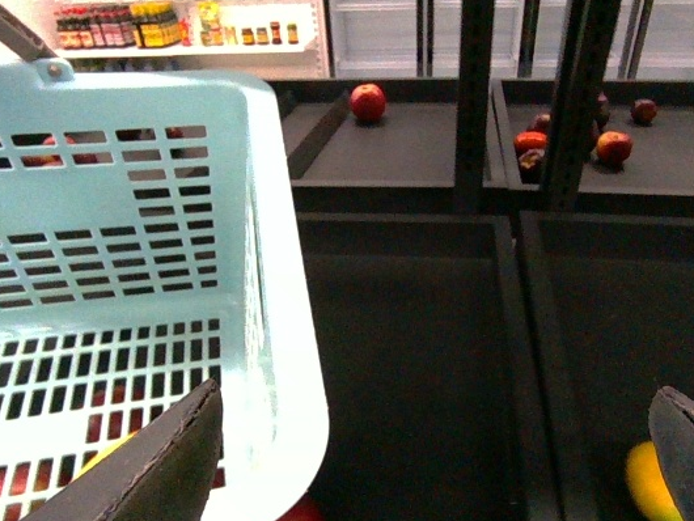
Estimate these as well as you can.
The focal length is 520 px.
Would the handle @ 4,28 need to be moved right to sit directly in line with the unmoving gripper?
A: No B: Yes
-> B
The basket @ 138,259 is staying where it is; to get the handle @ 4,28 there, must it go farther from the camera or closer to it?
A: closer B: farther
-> B
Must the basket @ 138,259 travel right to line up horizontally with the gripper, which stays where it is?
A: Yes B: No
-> A
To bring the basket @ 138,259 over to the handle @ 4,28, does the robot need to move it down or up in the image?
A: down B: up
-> B
